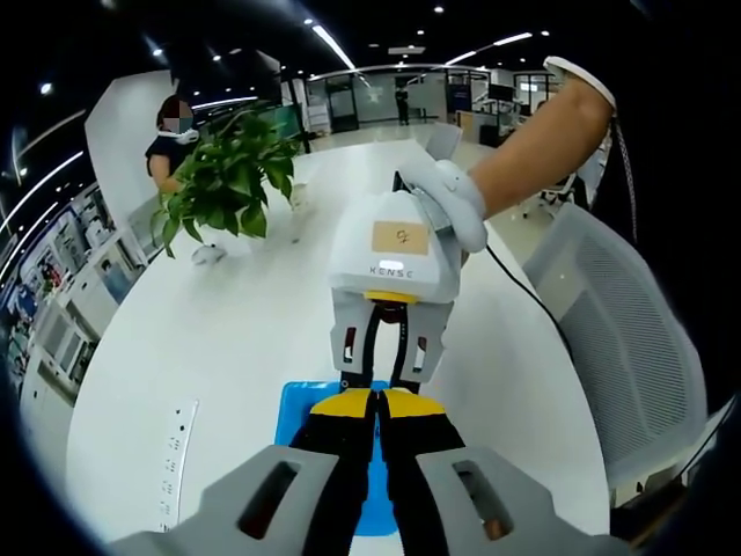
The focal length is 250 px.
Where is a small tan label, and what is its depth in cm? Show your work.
Position in the image: (391, 236)
Edge pixels: (373, 236), (428, 239)
Apparent size = √((428 − 373)² + (239 − 236)²) = 55 px
Real size ≈ 2.5 cm
Distance = focal length × real size / apparent size = 250 × 2.5 / 55 = 11.4 cm
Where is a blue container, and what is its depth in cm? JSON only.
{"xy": [299, 396], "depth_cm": 25.3}
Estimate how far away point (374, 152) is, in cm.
124.1
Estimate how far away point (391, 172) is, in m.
0.913
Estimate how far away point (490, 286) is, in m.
0.393
